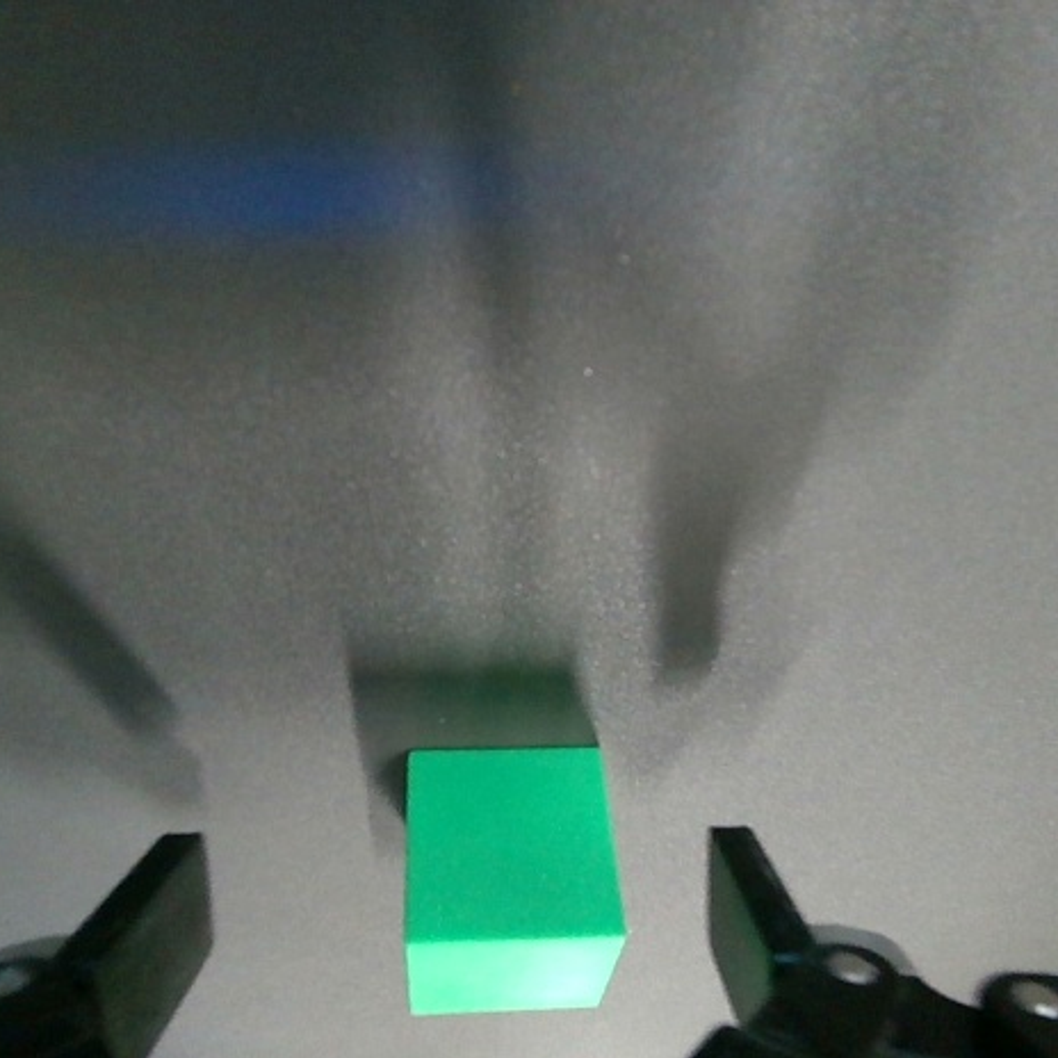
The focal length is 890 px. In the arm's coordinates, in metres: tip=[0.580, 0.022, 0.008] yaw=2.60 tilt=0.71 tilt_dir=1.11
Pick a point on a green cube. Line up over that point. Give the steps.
Green cube: at (514, 894)
Spot straight below the gripper: (462, 891)
Error right in the image ≈ 0.009 m
Error up in the image ≈ 0.022 m
Image right, in the arm's axes = (cos(yaw), sin(yaw)) = (cos(2.60), sin(2.60)) = (-0.857, 0.516)
Image up, in the arm's axes = (-sin(yaw), cos(yaw)) = (-0.516, -0.857)
Move = error right × image right + error up × image up = 0.009 × (-0.857, 0.516) + 0.022 × (-0.516, -0.857) = (-0.019, -0.014) m
New position = tip + move = (0.580, 0.022) + (-0.019, -0.014) = (0.561, 0.008) m
Distance to move = √((-0.019)² + (-0.014)²) = 0.024 m
Lined up before the move (within 0.02 m)? 0.024 ≥ 0.02, so no
